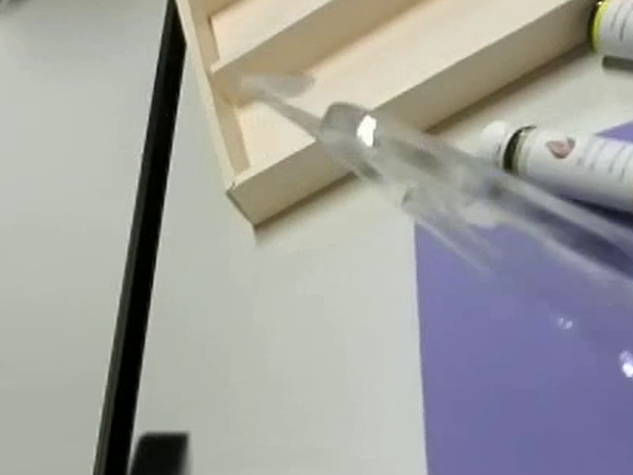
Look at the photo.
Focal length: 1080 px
- which farther point x=5, y=92 or the wooden tray at pixel x=425, y=93: Point x=5, y=92.
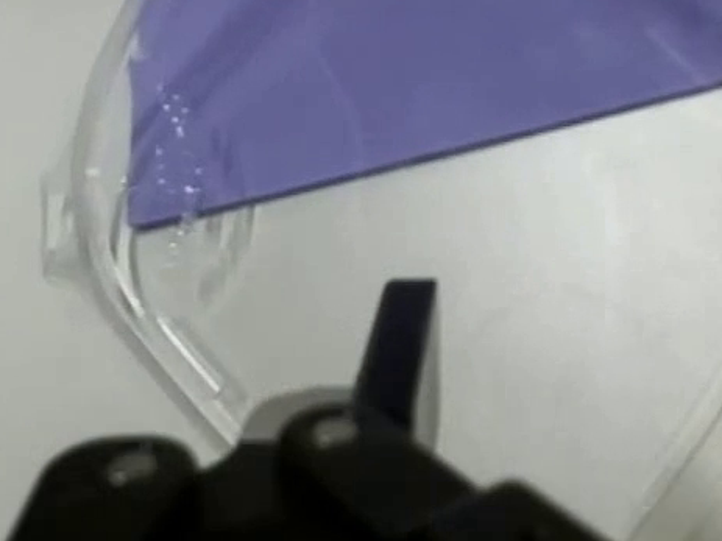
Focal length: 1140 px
- which farther point x=591, y=120 or point x=153, y=398: Point x=153, y=398.
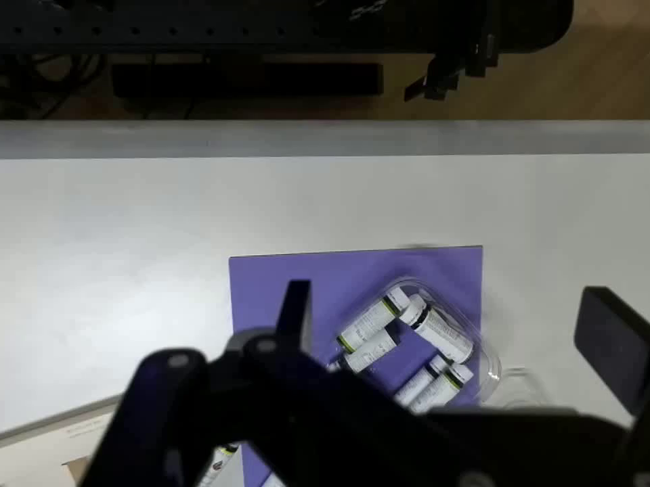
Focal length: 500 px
- which farther point x=139, y=459 or the bowl at pixel x=495, y=368: The bowl at pixel x=495, y=368.
